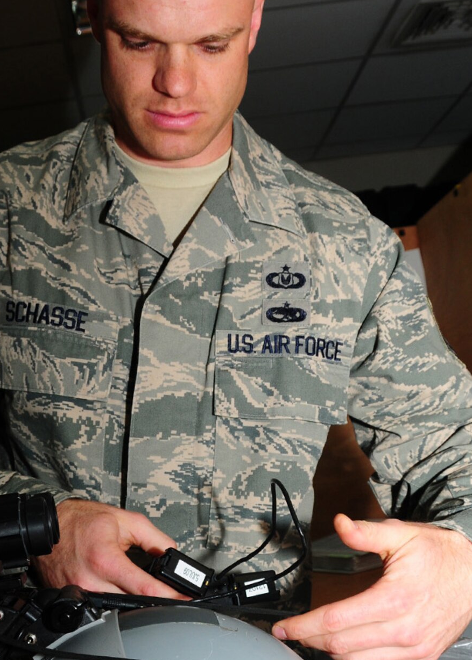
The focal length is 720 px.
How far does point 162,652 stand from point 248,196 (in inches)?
27.9

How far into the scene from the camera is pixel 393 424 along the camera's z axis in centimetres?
104

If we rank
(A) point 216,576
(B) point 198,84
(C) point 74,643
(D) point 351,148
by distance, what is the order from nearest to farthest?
1. (C) point 74,643
2. (A) point 216,576
3. (B) point 198,84
4. (D) point 351,148

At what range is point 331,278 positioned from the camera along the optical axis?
1070mm

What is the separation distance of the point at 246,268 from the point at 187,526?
389mm

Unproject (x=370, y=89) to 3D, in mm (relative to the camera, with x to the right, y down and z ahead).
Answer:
(732, -1318, 4088)

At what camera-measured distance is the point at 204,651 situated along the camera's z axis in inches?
23.0

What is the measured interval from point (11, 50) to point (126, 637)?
3111mm

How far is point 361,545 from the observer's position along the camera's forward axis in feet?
2.10

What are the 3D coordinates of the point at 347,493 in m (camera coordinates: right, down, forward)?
(0.38, 0.56, 2.44)

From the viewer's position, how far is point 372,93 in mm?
4144

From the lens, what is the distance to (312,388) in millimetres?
1055

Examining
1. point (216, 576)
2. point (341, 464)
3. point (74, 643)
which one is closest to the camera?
point (74, 643)

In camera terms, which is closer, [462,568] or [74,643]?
[74,643]

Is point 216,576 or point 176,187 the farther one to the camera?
point 176,187

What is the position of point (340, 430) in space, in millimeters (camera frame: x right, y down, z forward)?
(363, 352, 2501)

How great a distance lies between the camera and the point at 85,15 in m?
3.01

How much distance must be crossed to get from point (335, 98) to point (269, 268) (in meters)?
3.35

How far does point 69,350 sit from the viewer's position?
1.02m

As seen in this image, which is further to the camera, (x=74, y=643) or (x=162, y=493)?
(x=162, y=493)

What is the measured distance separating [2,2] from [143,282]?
2.28 meters

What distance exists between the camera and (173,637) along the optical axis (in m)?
0.59

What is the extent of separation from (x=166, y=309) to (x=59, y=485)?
0.30m
